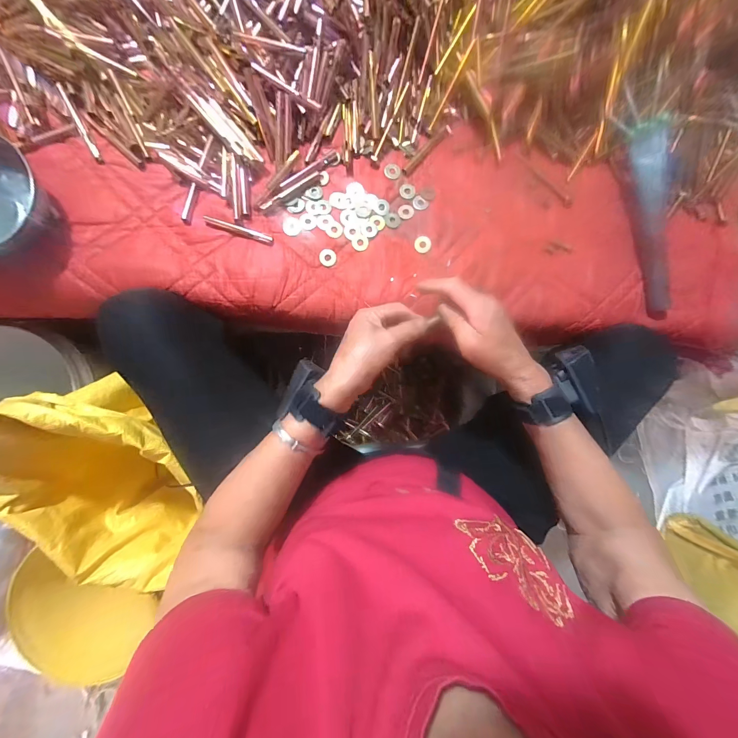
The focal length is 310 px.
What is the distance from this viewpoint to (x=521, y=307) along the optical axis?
0.421 metres

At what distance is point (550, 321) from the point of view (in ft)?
1.389

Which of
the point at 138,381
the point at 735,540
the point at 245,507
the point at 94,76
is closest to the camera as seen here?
the point at 245,507

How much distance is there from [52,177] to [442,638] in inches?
24.70

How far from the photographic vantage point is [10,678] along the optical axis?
0.808 meters

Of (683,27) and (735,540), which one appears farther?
(735,540)

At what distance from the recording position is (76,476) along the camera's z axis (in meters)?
0.496

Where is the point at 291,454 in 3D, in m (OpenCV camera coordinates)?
(-0.076, 0.083, 0.302)

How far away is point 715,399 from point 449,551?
3.371ft

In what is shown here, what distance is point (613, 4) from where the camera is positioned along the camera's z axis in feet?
1.299

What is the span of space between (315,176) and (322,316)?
18.5cm

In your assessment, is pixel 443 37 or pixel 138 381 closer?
pixel 138 381

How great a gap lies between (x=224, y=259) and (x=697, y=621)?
0.543 metres

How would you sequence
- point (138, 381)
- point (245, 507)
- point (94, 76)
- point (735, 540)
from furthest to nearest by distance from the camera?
point (735, 540) → point (94, 76) → point (138, 381) → point (245, 507)

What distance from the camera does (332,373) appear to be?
0.311m

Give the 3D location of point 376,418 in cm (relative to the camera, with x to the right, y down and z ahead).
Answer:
(1.8, 11.4, 71.0)

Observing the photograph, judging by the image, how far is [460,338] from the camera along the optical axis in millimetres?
327

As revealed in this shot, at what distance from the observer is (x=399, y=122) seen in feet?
1.393

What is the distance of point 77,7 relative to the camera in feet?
1.272

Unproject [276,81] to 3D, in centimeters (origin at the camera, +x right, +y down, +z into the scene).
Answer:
(-11.5, -35.6, 38.6)

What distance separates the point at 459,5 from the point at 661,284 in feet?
1.480

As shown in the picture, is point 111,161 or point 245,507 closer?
point 245,507

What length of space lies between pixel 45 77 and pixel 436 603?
0.697m
